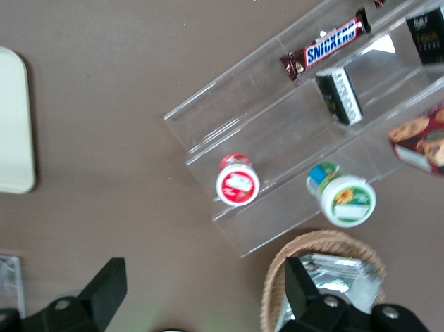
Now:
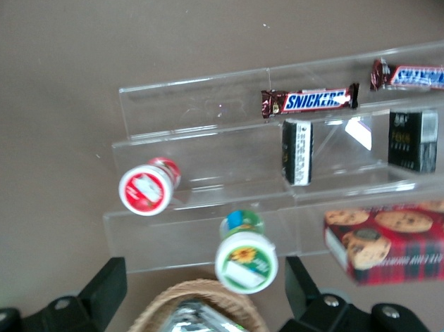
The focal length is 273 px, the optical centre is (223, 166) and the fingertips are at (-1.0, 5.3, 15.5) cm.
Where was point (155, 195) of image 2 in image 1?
[247, 185]
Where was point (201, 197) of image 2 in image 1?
[277, 170]
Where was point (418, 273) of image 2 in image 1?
out of view
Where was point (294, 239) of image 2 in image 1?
[370, 168]
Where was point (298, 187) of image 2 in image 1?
[355, 125]
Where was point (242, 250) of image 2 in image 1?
[342, 193]
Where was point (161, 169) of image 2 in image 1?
[240, 163]
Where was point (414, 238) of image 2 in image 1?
out of view
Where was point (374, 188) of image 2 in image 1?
[421, 93]
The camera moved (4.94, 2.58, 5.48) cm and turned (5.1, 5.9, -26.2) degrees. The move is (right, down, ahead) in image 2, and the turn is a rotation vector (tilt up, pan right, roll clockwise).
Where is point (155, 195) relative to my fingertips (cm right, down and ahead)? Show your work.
Same point in image 1: (247, 185)
Lens distortion: small
Without the rotation = (247, 185) rotated by (-5.1, -5.9, 26.2) degrees = (203, 211)
Disparity in x = 203 - 155 = 48 px
Pixels from centre = 203 - 223 = -20 px
Depth = (focal length · move right - pixels from centre · move ahead) / disparity = (273 · 4.94 - (-20) · 5.48) / 48 = (1348.62 - (-109.6)) / 48 = 1458.22 / 48 = 30.4 cm
Right of the camera = (x - centre x) · depth / focal length = (155 - 223) · 30.4 / 273 = -7.6 cm
Down from the camera = (y - centre y) · depth / focal length = (195 - 166) · 30.4 / 273 = 3.2 cm
Offset = (right, down, depth) - fingertips = (-7.6, 3.2, 30.4) - (-1.0, 5.3, 15.5) = (-6.6, -2.1, 14.9) cm
Between the fingers? no
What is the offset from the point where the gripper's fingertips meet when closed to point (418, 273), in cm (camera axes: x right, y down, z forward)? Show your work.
Same point in image 1: out of view, so can't triangulate
Estimated depth ≈ 23.8 cm
Right of the camera ≈ 17.3 cm
Down from the camera ≈ 9.5 cm
Offset = (right, down, depth) - fingertips = (17.3, 9.5, 23.8) - (-1.0, 5.3, 15.5) = (18.3, 4.2, 8.3) cm
Between the fingers? no
